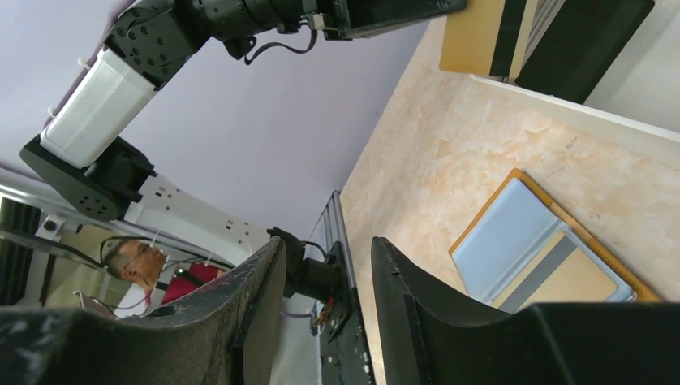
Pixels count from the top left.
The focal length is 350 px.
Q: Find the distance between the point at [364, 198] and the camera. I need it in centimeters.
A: Approx. 65.5 cm
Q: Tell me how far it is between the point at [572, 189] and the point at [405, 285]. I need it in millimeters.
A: Approx. 221 mm
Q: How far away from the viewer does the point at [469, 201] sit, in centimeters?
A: Approx. 35.9 cm
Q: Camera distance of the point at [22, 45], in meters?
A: Approx. 0.660 m
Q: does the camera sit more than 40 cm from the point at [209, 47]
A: Yes
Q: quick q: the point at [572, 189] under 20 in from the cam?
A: Yes
